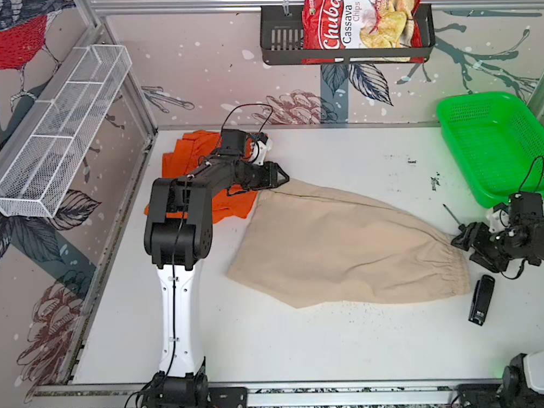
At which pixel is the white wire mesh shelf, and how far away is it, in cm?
(97, 74), 92.0 cm
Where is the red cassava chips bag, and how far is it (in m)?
(334, 15), 0.889 m
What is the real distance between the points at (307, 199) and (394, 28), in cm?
47.6
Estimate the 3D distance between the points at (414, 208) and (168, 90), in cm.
79.0
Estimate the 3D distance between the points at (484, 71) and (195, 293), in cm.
96.3
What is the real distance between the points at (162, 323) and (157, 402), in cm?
14.1
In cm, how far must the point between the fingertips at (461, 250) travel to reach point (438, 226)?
7.9
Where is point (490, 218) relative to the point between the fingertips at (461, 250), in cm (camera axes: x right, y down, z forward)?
5.4, -8.2, -3.7
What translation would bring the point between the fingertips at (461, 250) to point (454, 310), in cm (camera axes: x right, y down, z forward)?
-4.6, 11.4, -8.4
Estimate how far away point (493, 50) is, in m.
1.085
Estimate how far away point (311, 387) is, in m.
0.781
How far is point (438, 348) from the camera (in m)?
0.830
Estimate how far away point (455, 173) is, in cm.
112.6
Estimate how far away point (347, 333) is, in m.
0.845
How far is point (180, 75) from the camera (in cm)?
111.8
